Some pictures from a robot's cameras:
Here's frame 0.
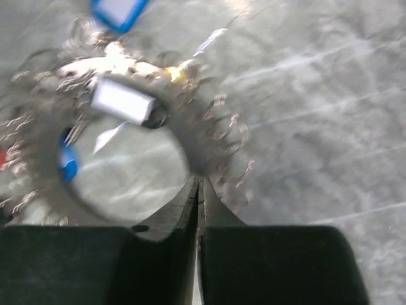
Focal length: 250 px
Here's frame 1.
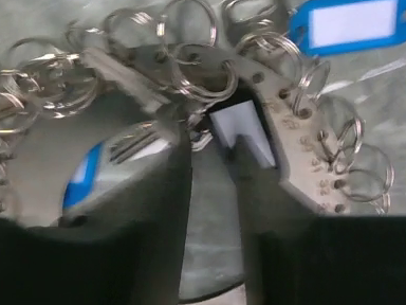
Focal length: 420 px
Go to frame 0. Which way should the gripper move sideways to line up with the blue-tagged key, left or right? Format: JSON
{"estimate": "left"}

